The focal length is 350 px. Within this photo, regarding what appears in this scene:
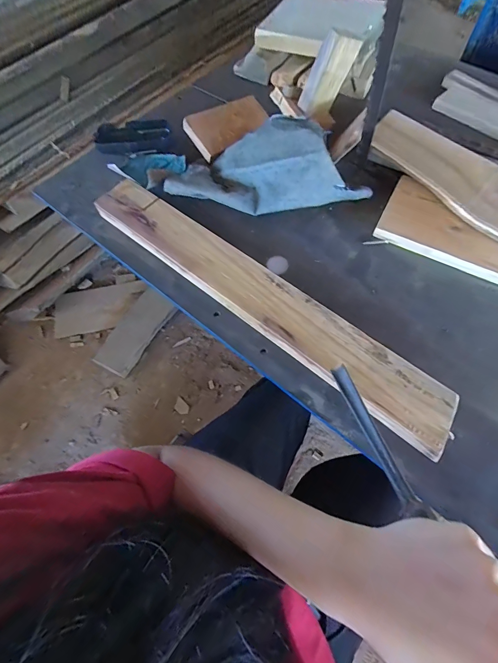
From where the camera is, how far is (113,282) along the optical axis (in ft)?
4.363

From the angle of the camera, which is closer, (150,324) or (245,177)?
(245,177)

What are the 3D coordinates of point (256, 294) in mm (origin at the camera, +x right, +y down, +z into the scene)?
(8, -40, 377)

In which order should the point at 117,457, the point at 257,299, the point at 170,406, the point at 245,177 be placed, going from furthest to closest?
the point at 170,406 > the point at 245,177 > the point at 257,299 > the point at 117,457

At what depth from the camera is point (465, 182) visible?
16.36 inches

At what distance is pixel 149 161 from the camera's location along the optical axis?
51.4cm

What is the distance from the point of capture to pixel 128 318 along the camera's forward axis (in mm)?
1173

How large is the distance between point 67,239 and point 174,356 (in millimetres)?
566

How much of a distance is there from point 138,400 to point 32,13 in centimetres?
121.8

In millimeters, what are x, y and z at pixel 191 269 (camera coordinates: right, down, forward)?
(-65, -70, 399)

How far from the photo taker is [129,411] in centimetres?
110.4

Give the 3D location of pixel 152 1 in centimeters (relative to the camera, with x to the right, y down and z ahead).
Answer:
(-33.5, -114.2, 121.6)

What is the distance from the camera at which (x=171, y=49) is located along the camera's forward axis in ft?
4.366

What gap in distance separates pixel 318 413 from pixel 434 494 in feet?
0.384

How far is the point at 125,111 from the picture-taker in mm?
1254

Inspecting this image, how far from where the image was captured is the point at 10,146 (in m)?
1.139

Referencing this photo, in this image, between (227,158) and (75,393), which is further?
(75,393)

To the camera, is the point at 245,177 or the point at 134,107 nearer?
the point at 245,177

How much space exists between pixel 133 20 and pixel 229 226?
1.231 meters

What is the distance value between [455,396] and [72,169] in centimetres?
58.0

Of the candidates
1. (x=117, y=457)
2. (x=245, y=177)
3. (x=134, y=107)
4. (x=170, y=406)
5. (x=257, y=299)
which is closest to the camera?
(x=117, y=457)

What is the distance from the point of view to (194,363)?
1.168 meters

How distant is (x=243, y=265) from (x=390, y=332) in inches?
6.84
